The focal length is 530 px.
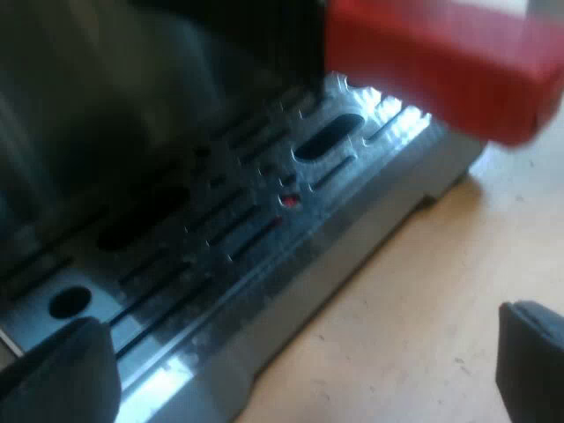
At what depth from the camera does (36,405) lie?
0.293 feet

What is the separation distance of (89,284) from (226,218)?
0.070 m

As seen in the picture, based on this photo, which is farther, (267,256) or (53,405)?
(267,256)

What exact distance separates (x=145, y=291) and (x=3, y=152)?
9.2 cm

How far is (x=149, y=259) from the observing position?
0.251 metres

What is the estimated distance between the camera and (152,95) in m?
0.299

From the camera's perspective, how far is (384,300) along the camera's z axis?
0.291m

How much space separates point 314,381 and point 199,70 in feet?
0.623

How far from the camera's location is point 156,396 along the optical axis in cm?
20.4

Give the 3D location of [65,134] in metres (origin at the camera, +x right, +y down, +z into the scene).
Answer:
(-0.111, -0.045, 0.267)

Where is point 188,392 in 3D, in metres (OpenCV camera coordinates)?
(-0.040, 0.066, 0.211)

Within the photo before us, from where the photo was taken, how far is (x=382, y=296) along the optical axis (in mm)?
293

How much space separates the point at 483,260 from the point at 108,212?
20.7 centimetres

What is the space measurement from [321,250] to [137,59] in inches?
5.52

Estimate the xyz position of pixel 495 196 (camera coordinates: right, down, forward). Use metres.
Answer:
(0.132, -0.018, 0.343)

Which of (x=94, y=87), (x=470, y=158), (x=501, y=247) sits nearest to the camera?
(x=94, y=87)

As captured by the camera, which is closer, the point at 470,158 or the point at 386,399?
the point at 386,399

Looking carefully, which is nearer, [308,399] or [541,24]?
[541,24]

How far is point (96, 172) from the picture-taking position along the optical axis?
0.288m

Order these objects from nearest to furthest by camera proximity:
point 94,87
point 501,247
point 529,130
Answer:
1. point 529,130
2. point 94,87
3. point 501,247

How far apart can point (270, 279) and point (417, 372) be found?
3.40 inches

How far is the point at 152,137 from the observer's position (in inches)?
12.15

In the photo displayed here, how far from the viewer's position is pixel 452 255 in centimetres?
31.1
